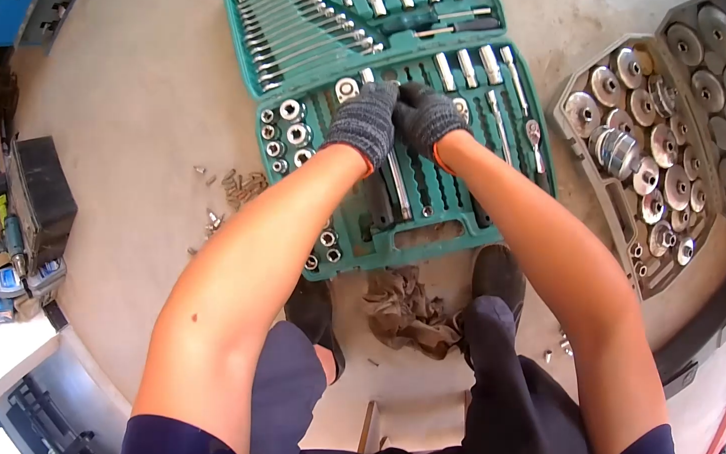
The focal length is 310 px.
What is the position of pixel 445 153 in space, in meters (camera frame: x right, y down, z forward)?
(0.092, -0.084, 0.331)

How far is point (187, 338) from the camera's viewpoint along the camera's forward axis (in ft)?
0.525

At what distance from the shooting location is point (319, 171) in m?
0.304

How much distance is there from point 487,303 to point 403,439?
0.538 m

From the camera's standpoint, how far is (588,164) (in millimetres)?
400

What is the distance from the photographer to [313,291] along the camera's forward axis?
0.559m

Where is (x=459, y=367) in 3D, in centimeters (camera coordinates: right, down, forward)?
(21.3, 30.2, 59.5)

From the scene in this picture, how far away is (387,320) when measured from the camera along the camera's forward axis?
0.564 m

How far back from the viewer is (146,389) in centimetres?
13.4

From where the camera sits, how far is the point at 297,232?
0.261 m

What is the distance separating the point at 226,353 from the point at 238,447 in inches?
2.58

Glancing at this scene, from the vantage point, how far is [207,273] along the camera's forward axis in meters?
0.189

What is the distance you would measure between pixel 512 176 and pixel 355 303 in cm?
41.5

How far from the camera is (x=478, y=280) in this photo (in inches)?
19.37

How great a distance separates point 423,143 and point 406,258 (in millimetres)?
210

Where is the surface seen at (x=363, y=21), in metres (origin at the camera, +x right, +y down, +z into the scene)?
(0.003, -0.352, 0.440)

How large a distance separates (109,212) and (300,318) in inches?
26.80

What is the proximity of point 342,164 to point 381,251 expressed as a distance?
216 mm
